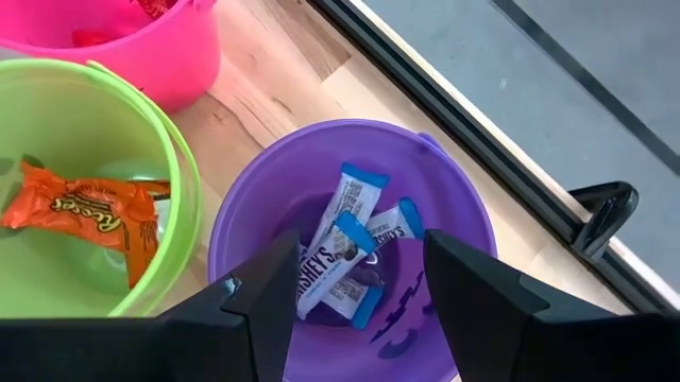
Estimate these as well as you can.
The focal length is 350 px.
left or right from the jaws to the purple cup @ column 425, row 196	Right
the purple cup @ column 425, row 196 axial distance ahead of gripper	0.114 meters
